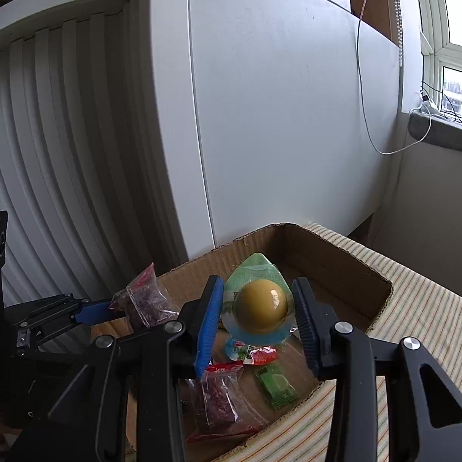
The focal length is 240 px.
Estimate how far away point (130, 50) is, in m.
0.171
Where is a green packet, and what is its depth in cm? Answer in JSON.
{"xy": [282, 394], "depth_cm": 16.4}
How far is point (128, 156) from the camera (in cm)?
27.6
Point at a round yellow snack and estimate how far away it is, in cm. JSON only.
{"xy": [261, 303], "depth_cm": 9.5}
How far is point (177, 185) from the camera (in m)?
0.206
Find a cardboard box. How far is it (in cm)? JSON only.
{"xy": [341, 281], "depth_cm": 24.6}
